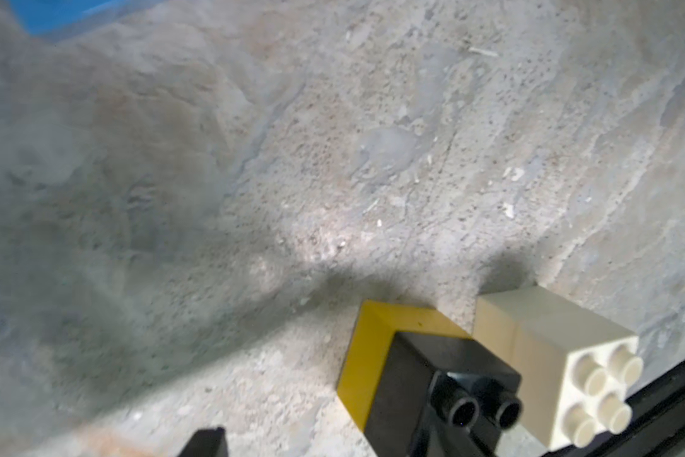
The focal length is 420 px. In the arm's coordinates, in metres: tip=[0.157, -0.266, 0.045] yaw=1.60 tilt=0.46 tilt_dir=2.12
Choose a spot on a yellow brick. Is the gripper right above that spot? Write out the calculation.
Yellow brick: pixel (367, 358)
Spot straight below the gripper: (278, 356)
Offset right in the image: about 0.024 m
Offset up in the image: about -0.001 m
Image right, in the arm's axes = (cos(yaw), sin(yaw)) = (cos(1.60), sin(1.60)) = (-0.029, 1.000)
Image up, in the arm's axes = (-sin(yaw), cos(yaw)) = (-1.000, -0.029)
Move = offset right * image right + offset up * image up = 0.024 * (-0.029, 1.000) + (-0.001) * (-1.000, -0.029) = (0.000, 0.024) m
Target = tip + move = (0.157, -0.266) + (0.000, 0.024) = (0.157, -0.242) m
Length of the move = sqrt(0.000^2 + 0.024^2) = 0.024 m
Lined up (within 0.02 m)? 0.024 >= 0.02, so no
